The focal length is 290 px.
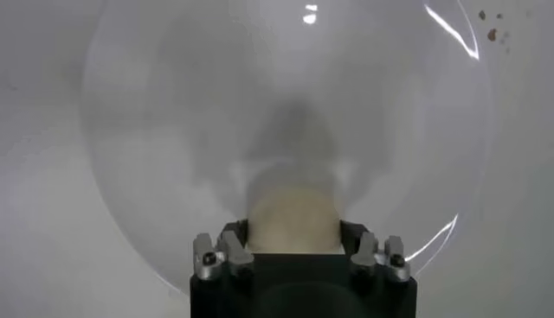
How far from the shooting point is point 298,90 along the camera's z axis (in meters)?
0.24

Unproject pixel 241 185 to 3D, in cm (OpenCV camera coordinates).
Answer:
(-3.2, 1.9, 23.8)

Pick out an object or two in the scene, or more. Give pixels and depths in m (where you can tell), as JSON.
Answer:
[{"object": "plate", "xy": [173, 130], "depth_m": 0.224}, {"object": "baozi", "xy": [293, 216]}]

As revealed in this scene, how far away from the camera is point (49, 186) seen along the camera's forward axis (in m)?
0.22

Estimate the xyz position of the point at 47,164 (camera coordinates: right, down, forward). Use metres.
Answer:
(-0.178, 0.002, 0.217)

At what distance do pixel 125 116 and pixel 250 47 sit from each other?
109 mm

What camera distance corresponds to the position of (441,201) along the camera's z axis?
26.1 cm

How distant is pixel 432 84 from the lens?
0.821ft

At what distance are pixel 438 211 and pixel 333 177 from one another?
105mm

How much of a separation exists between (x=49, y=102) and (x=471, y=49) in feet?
1.14

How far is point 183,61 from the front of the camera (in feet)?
0.72

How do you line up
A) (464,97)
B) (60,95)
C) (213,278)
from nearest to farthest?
(213,278) → (60,95) → (464,97)

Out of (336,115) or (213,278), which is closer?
(213,278)

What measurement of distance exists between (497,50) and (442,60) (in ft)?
0.22

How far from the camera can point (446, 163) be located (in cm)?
25.8

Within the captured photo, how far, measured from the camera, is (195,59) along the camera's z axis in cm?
22.2

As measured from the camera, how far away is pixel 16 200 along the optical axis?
21.6cm

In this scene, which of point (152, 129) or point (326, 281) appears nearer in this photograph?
point (326, 281)
